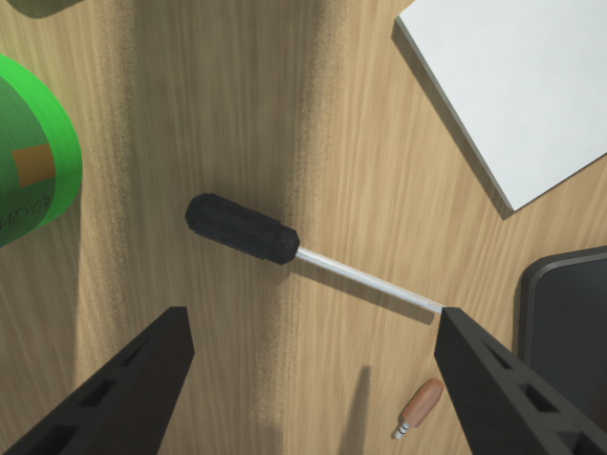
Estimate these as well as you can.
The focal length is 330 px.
Compared with the tile @ <520, 82>, the phone @ <569, 327> is farther from the lens by 34 millimeters.
Pixel <437, 100> has a depth from the camera of 117 millimeters.
From where the picture was taken, the screwdriver @ <275, 242> is about 121 millimeters away.
Looking through the camera, pixel <366, 444> is about 184 millimeters away.
Between the plug @ <421, 405> and pixel <181, 128>, the more distant from the lens is the plug @ <421, 405>.
